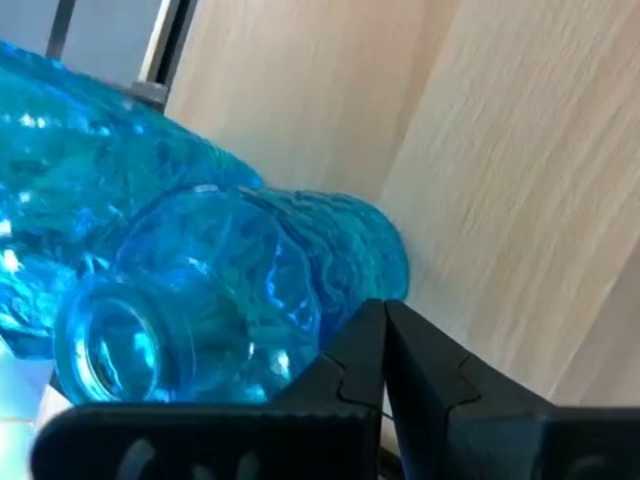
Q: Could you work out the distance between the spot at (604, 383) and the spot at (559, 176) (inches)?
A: 3.8 inches.
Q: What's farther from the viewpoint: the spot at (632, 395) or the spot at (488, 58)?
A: The spot at (632, 395).
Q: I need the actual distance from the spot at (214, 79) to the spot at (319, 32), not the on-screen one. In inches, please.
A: 2.0 inches.
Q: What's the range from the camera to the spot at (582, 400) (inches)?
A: 7.0 inches.
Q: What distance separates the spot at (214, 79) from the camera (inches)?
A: 7.5 inches.
